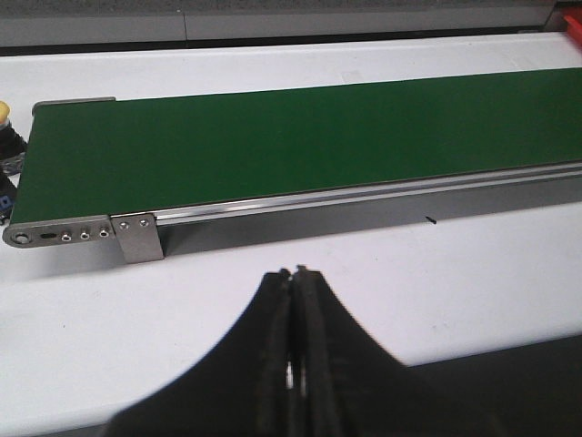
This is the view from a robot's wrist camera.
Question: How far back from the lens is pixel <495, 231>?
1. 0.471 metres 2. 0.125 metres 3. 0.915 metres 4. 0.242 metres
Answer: 1

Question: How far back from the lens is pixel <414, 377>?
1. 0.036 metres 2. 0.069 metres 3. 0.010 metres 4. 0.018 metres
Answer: 2

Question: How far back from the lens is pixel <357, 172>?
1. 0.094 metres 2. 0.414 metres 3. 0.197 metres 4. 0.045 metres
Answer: 2

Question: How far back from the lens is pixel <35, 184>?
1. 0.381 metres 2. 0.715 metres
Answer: 1

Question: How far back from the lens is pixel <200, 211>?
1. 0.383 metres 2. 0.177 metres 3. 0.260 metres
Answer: 1

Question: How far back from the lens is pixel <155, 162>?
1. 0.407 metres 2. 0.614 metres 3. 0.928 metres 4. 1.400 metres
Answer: 1

